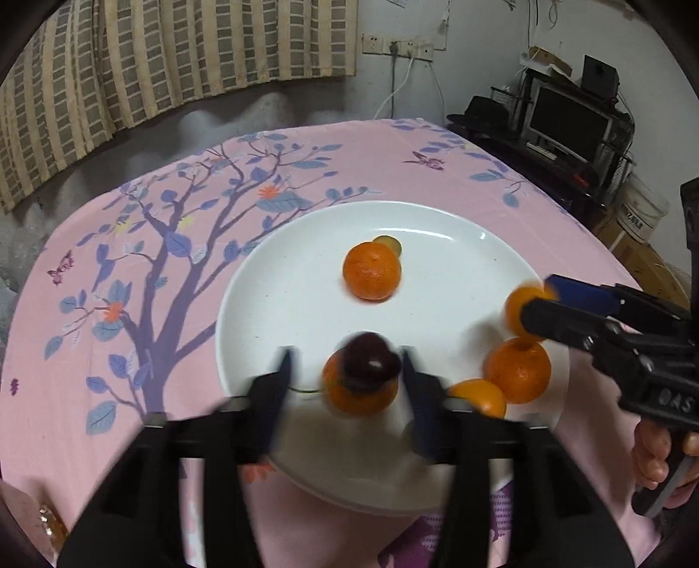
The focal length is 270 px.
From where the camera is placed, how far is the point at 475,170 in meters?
0.373

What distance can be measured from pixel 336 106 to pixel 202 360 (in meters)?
1.004

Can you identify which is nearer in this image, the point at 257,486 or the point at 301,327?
the point at 257,486

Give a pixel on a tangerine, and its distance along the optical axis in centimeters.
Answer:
[361, 400], 13.0 centimeters

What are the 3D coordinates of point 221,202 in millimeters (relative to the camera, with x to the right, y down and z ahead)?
(-157, -107, 303)

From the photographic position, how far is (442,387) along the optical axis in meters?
0.086

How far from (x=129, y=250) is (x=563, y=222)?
586 millimetres

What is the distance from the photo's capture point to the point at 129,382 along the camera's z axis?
0.155 metres

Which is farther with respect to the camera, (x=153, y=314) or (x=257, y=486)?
(x=153, y=314)

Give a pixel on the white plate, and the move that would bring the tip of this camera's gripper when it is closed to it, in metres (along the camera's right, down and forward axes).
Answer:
[297,302], offset (-0.037, -0.023, 0.077)

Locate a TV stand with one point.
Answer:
(568, 127)

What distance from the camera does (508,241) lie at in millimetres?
266

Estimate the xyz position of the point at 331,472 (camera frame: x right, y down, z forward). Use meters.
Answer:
(-0.008, 0.099, 0.120)

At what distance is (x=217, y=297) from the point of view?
216 mm

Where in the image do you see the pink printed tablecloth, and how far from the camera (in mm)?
(131,262), 236 mm

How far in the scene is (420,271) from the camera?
0.233 metres

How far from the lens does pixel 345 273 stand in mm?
202

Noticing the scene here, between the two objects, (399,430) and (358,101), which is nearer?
(399,430)

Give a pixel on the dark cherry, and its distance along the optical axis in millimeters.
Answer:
[370,363], 108 millimeters

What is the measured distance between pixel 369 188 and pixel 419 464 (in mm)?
307

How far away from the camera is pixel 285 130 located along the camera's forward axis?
0.456 m

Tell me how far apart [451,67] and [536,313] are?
131.5 centimetres
